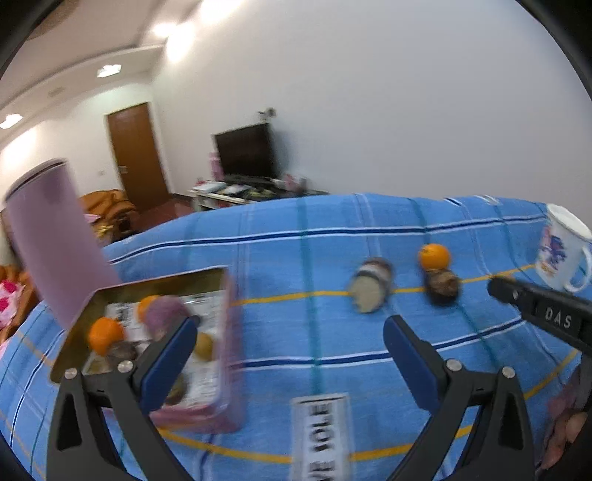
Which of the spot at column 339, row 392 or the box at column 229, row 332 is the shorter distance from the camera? The spot at column 339, row 392 is nearer the lens.
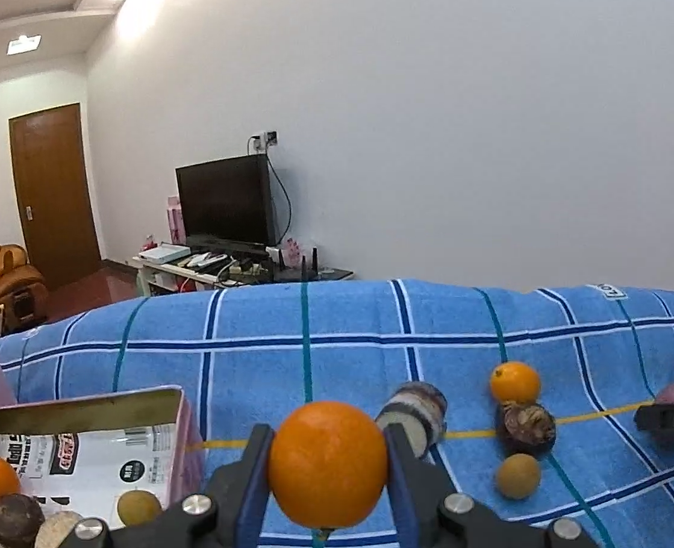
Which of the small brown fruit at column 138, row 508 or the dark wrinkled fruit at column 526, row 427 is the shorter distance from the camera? The small brown fruit is nearer the lens.
